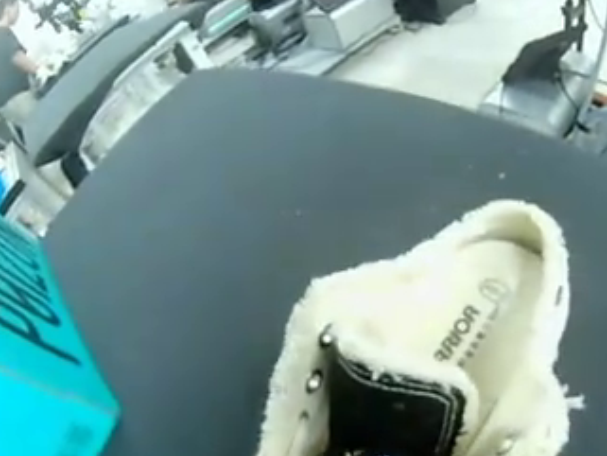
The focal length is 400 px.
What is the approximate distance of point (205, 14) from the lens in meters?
1.148

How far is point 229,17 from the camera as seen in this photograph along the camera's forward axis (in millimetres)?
2867

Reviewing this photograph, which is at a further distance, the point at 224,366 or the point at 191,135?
the point at 191,135

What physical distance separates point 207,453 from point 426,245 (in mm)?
187

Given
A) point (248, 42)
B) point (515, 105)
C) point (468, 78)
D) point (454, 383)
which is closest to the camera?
point (454, 383)

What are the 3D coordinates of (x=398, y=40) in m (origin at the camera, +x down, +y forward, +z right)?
(-1.005, 1.906, 0.439)

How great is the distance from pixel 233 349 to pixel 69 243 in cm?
35.1

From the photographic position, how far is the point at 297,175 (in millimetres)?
342

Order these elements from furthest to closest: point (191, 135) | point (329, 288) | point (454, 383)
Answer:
point (191, 135) → point (329, 288) → point (454, 383)

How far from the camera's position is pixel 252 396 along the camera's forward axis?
23.5 cm

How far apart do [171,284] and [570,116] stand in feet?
3.238

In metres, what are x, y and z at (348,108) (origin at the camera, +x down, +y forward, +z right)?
(-0.117, 0.377, 0.040)

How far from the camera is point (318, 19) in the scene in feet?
5.879

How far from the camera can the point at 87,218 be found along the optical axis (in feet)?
1.591

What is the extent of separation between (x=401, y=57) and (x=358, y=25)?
0.944ft

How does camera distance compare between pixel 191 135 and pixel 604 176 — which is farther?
pixel 191 135

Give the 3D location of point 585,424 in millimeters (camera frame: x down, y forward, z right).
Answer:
(95, 146, 140)

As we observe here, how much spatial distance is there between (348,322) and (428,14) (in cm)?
221.9

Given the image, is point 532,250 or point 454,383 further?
point 532,250

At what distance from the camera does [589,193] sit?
22.4 centimetres

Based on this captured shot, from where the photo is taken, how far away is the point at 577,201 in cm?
22.4

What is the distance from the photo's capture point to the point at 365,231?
276 millimetres

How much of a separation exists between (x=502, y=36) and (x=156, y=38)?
1.541 meters
